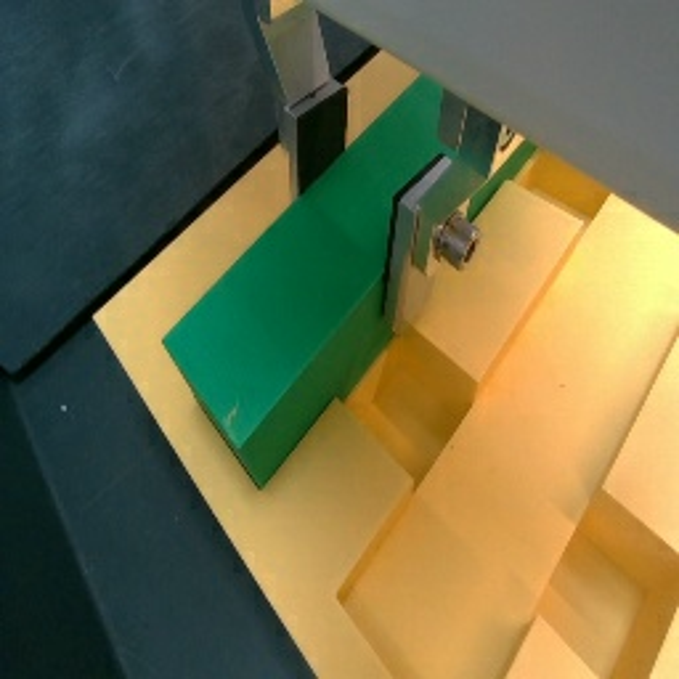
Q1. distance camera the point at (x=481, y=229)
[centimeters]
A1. 16.3

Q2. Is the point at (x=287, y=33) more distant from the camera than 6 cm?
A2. Yes.

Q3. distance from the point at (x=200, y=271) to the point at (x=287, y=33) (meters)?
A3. 0.083

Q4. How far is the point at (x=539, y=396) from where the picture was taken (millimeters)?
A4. 140

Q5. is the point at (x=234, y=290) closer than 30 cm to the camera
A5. Yes.

